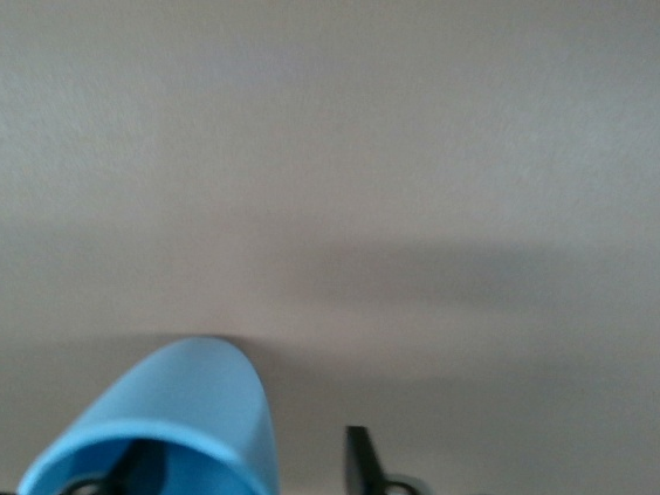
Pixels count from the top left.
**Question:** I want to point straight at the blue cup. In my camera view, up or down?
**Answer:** up

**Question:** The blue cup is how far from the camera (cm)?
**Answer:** 13.4

